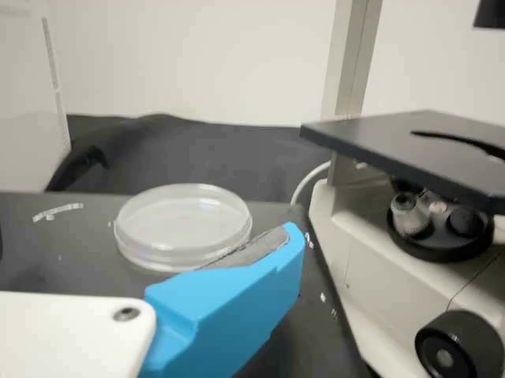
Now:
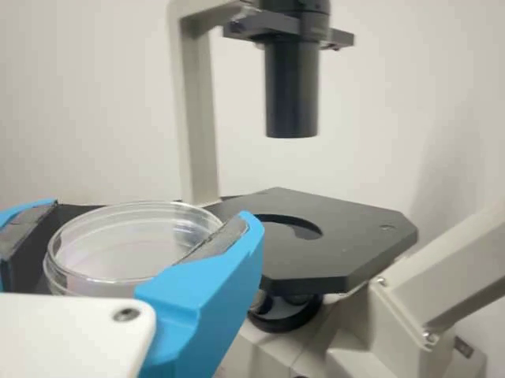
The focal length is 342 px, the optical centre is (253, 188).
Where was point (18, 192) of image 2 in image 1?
[128, 99]
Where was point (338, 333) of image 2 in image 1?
out of view
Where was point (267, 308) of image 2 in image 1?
[427, 234]
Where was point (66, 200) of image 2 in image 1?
[169, 113]
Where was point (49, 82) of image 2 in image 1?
out of view
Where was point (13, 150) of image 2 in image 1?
[126, 57]
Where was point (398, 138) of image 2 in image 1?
out of view
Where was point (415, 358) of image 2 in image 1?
out of view
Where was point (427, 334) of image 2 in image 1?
out of view
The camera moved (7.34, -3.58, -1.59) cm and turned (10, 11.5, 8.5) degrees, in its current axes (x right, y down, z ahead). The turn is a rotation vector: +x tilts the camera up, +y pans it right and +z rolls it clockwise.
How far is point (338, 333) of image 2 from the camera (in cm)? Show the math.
Match in image 1: out of view, so can't triangulate
Depth by eye ≈ 25.3 cm
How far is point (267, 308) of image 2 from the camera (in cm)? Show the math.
Match in image 1: (427, 234)
Lens distortion: small
Corrected for the turn = (427, 234) rotated by (-10, -11.5, -8.5) degrees = (360, 270)
Disparity in x = 360 - 267 = 93 px
Pixels from centre = 360 - 253 = 107 px
Depth = (focal length · move right - pixels from centre · move ahead) / disparity = (342 · 7.34 - 107 · (-1.59)) / 93 = (2510.28 - (-170.13)) / 93 = 2680.41 / 93 = 28.8 cm
